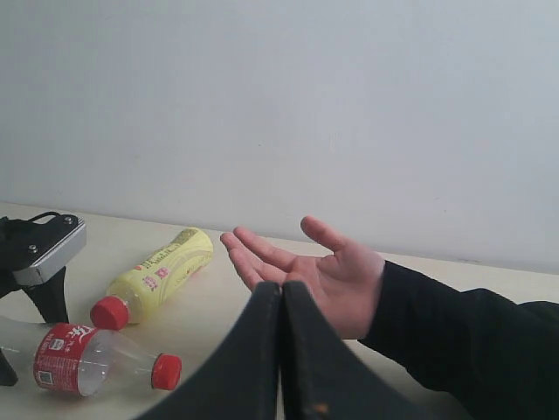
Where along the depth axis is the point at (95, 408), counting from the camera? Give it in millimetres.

418 mm from the camera.

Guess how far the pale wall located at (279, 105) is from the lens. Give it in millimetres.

I'd estimate 678 mm.

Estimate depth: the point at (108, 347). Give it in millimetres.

Around 434 mm.

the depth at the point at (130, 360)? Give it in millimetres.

Close to 433 mm.

